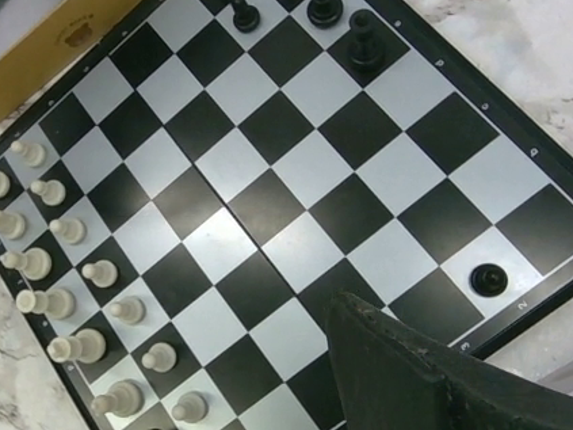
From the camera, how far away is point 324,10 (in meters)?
0.325

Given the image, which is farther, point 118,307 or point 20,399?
point 20,399

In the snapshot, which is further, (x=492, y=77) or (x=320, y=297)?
(x=492, y=77)

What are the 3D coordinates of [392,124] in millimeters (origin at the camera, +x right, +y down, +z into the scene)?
(53, -47, 320)

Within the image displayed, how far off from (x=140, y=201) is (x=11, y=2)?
7.59 inches

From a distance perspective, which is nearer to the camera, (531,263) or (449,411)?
(449,411)

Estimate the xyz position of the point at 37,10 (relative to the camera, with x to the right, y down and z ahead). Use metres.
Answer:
(-0.175, -0.145, 0.393)

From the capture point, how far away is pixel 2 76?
1.141ft

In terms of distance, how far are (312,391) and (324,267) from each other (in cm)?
6.3

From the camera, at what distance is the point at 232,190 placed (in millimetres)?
329

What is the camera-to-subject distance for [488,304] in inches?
11.73

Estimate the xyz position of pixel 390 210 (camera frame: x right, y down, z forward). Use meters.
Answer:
(0.051, -0.002, 0.313)

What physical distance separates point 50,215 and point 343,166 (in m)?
0.179

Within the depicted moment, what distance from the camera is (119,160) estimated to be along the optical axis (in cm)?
34.6

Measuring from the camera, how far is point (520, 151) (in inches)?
12.11

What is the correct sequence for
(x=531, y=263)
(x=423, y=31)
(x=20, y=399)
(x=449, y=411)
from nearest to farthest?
(x=449, y=411), (x=531, y=263), (x=423, y=31), (x=20, y=399)

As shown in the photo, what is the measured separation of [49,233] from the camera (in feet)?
1.136

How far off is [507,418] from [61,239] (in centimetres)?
31.5

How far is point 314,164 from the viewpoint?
324 millimetres

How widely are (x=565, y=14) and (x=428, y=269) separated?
150 mm

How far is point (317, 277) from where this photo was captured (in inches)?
12.33

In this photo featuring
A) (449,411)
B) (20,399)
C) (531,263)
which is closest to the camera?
(449,411)

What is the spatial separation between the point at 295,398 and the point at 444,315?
8.4cm
